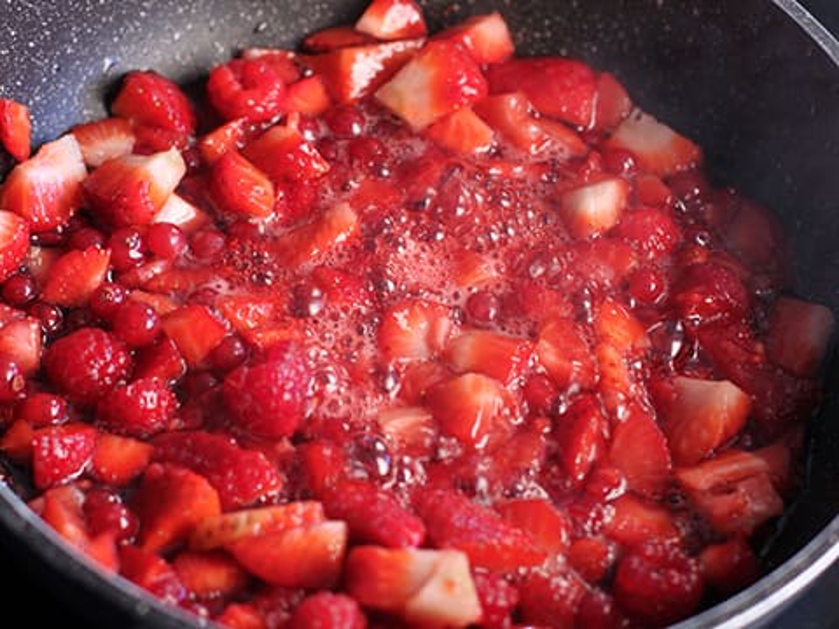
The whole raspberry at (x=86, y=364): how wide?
17 mm
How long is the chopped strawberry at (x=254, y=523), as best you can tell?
29 mm
